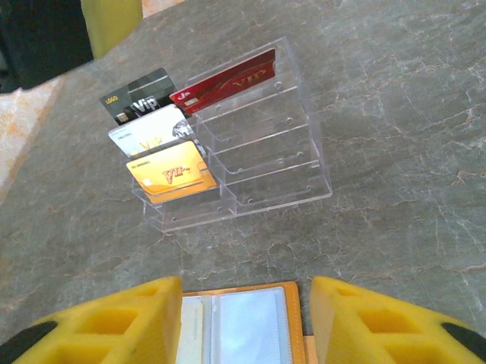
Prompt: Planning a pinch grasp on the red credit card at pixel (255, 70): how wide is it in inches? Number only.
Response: 0.8

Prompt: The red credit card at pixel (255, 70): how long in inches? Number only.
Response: 3.6

